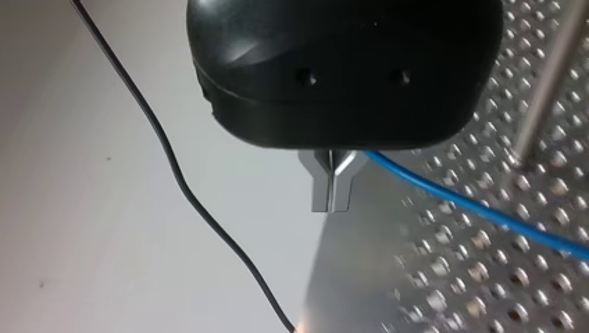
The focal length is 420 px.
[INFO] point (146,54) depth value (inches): 17.3
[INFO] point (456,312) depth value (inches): 8.9
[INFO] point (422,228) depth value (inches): 10.0
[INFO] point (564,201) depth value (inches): 9.6
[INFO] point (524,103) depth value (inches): 11.1
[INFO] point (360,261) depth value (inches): 9.9
